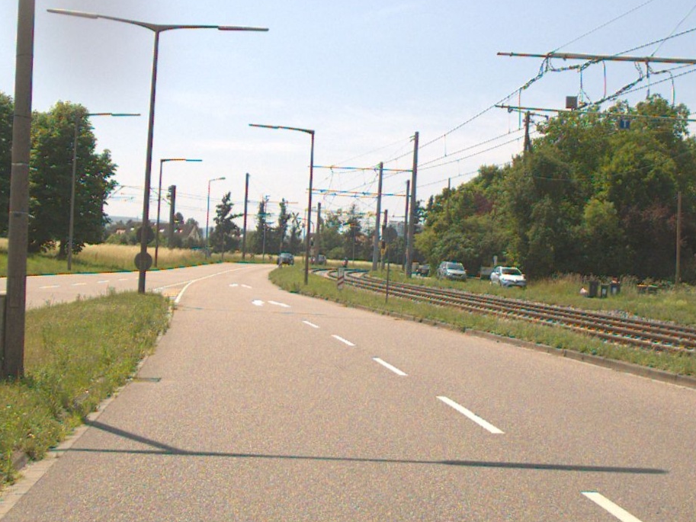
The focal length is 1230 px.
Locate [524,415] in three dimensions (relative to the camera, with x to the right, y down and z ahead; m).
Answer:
(1.81, 1.51, 12.68)

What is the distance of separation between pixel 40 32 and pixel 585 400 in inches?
289

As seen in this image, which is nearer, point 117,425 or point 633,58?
point 117,425

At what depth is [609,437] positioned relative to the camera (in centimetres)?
1117

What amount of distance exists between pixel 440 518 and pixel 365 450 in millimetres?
2810

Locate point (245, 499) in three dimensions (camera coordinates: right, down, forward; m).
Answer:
(-0.65, 1.43, 7.73)

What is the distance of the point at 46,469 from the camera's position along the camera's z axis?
870 centimetres

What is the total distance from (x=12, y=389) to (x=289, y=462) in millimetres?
4139

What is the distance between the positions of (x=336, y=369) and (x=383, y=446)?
759cm

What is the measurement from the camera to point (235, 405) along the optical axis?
12.9m

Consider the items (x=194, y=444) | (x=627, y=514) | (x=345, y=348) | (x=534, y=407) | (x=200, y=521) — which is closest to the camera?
(x=200, y=521)

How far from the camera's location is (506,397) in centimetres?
1437

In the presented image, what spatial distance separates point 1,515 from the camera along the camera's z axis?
23.3 ft

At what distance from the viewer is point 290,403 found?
43.5 ft

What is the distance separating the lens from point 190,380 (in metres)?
15.6

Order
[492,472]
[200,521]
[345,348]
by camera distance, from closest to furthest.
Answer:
[200,521] → [492,472] → [345,348]

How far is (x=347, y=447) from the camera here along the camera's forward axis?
33.1 feet

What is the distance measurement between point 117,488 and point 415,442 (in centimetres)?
322

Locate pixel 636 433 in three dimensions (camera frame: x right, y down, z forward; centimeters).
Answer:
(265, 151, 1140)

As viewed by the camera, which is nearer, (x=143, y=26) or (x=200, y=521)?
(x=200, y=521)

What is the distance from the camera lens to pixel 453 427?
11445mm

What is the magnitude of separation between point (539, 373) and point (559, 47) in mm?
20042

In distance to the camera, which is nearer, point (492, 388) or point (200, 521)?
point (200, 521)
